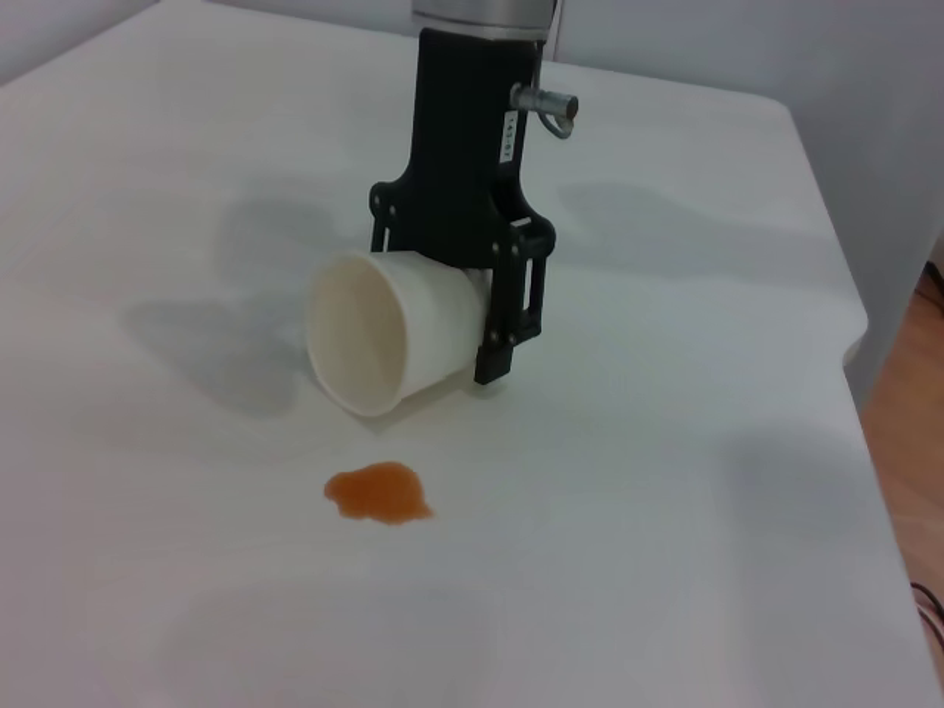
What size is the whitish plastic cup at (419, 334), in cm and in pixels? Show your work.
Actual size ~ 7.7 cm
Endpoints: (307, 334), (481, 334)
Apparent size = 481 - 307 = 174 px
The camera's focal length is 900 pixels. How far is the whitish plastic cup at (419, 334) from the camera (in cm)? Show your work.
Distance = focal length * actual size / apparent size = 900 * 7.7 / 174 = 39.8 cm
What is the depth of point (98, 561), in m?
0.318
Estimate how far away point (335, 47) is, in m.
0.818
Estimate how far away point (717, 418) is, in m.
0.430
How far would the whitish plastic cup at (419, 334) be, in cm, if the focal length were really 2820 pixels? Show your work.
Distance = focal length * actual size / apparent size = 2820 * 7.7 / 174 = 124.8 cm
